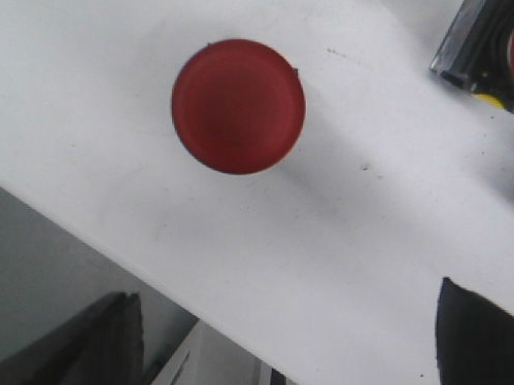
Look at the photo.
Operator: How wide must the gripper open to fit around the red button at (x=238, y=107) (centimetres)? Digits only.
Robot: 3.7
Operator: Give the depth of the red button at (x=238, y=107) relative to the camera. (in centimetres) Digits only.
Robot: 14.3
